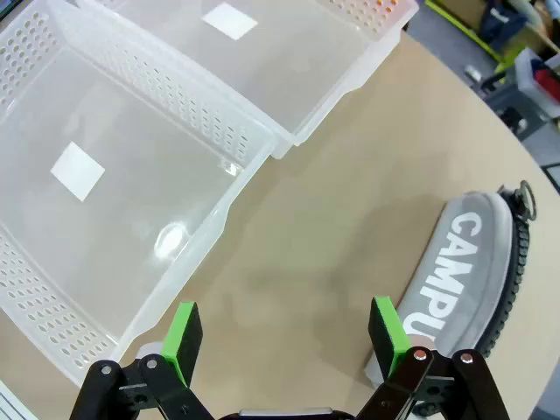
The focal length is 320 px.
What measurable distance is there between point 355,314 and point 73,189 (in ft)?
0.90

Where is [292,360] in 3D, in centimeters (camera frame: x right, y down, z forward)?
(1.0, 12.3, 24.9)

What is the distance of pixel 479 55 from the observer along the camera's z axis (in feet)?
4.90

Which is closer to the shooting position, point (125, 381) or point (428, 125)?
point (125, 381)

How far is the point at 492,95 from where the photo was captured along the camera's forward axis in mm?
1184

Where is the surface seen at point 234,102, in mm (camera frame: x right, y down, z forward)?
(-31, -74, 200)

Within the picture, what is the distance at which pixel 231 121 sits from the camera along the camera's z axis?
21.5 centimetres

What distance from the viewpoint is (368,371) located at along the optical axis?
0.25 metres

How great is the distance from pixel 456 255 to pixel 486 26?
1.86 metres

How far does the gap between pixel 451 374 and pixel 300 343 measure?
185 mm

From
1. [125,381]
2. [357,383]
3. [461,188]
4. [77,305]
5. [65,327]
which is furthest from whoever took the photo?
[461,188]

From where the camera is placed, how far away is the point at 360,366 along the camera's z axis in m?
0.26

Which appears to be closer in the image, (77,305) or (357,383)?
(77,305)

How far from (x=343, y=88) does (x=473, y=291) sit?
0.611 ft

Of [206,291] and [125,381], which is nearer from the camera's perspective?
[125,381]

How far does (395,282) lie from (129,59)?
30.4cm

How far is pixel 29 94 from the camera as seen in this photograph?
242mm

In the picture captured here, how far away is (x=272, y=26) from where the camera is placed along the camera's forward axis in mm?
293

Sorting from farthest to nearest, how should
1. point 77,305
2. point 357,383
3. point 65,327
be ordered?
point 357,383 → point 77,305 → point 65,327

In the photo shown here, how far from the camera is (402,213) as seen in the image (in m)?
0.29

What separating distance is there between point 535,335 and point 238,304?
0.38 m

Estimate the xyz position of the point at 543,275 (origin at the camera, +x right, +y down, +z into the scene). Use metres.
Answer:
(0.345, 0.080, 0.310)

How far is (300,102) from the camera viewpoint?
28.3 centimetres
